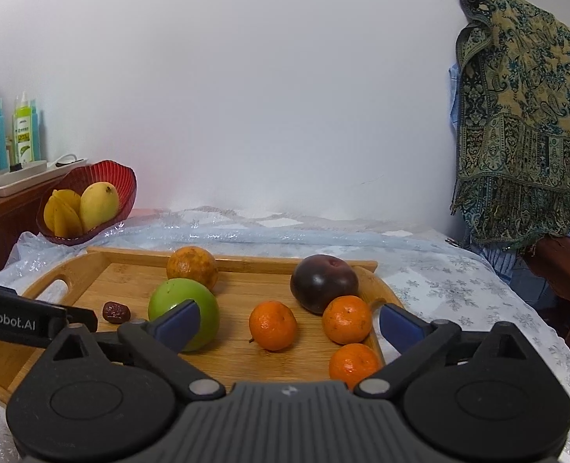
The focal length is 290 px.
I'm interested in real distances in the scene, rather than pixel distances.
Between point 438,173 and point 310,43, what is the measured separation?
0.421m

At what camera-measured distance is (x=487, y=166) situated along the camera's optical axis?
0.474m

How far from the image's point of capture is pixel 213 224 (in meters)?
0.540

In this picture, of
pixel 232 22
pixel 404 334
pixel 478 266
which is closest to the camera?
pixel 404 334

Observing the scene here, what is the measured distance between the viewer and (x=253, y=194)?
26.17 inches

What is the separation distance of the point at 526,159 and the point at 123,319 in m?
0.778

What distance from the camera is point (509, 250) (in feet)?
1.659

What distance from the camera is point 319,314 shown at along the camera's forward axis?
0.271 m

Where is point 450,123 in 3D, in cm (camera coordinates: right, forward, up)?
(39.1, 57.7, 25.8)

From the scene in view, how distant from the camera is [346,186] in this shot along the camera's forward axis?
0.649m

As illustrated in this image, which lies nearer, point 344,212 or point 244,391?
point 244,391

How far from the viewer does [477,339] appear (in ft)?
0.249

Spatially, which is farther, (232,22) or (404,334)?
(232,22)

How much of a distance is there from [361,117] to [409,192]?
21.0cm

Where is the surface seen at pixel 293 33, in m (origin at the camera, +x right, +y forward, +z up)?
(0.017, 0.528, 0.429)

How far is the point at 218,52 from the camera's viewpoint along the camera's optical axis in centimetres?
54.8

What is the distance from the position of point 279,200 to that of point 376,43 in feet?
1.404

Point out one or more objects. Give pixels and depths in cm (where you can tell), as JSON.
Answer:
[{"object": "dark purple plum", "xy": [324, 282], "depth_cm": 25.6}, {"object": "paisley shawl", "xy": [529, 139], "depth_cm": 46.5}, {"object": "desk", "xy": [443, 281], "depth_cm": 35.6}, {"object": "speckled orange", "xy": [192, 266], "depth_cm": 26.7}, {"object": "bamboo tray", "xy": [261, 281], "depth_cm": 32.1}, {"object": "green apple", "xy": [206, 314]}]
